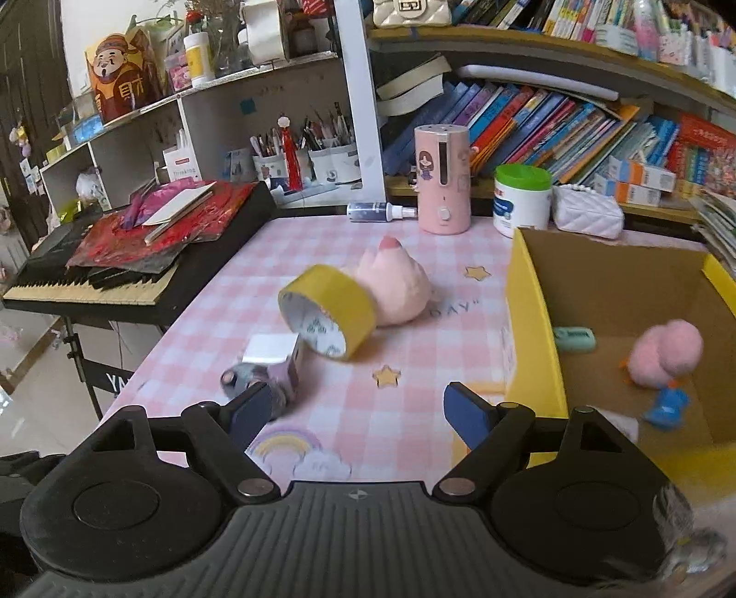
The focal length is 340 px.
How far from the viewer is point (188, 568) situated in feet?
0.103

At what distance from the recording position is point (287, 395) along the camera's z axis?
28.3 cm

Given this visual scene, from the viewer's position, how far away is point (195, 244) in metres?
0.517

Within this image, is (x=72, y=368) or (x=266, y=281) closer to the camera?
(x=266, y=281)

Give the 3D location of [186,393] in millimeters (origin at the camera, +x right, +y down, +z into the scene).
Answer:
(-173, 91, 317)

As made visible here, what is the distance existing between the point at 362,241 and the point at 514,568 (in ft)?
1.676

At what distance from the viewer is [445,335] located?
34.2 cm

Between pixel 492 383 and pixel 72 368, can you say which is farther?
pixel 72 368

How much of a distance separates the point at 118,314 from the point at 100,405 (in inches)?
36.87

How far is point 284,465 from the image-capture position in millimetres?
248

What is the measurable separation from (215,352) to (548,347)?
0.330m

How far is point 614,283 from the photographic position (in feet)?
0.852

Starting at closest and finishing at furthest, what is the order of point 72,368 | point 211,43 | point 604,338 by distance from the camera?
point 604,338 < point 211,43 < point 72,368

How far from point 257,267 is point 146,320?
0.656 feet

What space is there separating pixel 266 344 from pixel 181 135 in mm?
673

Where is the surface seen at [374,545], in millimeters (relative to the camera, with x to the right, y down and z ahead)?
(3, 33, 40)

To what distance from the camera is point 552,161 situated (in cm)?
53.4

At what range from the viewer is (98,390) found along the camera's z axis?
1.023m

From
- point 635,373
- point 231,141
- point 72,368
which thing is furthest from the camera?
point 72,368

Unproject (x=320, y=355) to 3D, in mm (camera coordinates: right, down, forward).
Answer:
(-34, 50, 341)

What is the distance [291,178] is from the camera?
593 mm

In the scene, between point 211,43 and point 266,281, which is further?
point 211,43

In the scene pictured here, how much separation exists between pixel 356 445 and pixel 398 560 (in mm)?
232
